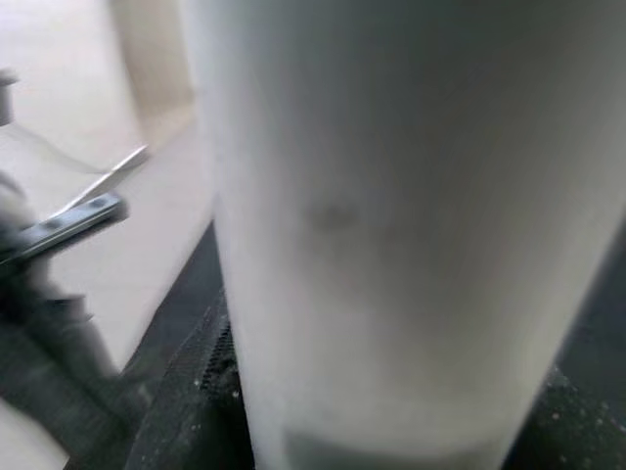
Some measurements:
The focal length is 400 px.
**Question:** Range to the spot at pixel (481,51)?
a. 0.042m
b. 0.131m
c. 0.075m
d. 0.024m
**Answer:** a

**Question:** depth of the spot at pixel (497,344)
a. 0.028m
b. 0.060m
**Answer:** b

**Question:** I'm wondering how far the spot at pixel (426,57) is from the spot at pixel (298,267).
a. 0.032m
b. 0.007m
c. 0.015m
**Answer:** a

